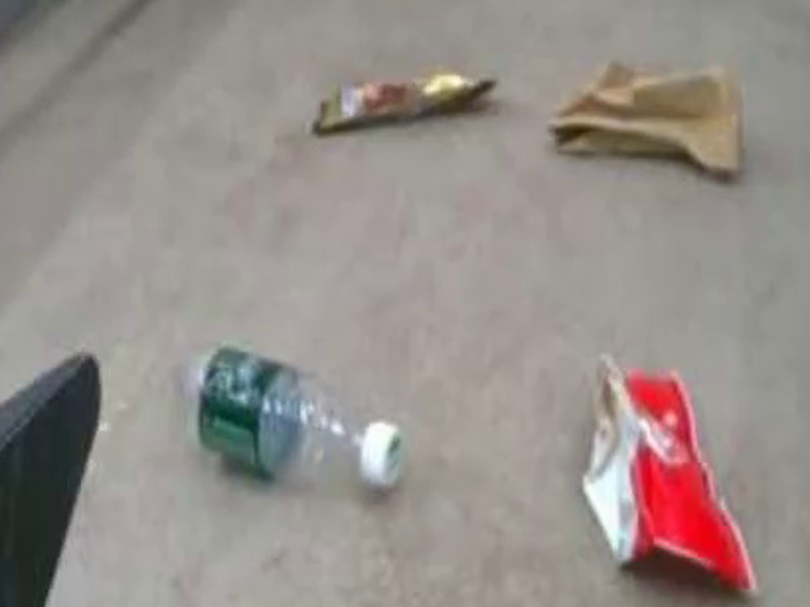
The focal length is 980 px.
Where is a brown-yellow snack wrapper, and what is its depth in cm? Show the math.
Pixel: (404, 99)
Edges: (318, 112), (495, 84)
Apparent size = √((495 - 318)² + (112 - 84)²) = 179 px
Physical size ≈ 20.2 cm
Distance from the camera = focal length · physical size / apparent size = 980 · 20.2 / 179 = 110.6 cm
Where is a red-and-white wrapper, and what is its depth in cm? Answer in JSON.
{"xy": [666, 495], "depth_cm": 59.3}
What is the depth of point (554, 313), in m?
0.809
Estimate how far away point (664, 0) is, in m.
1.240
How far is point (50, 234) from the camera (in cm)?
100.4
